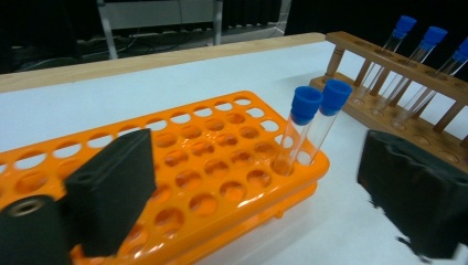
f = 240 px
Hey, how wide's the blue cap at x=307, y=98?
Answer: 1.4cm
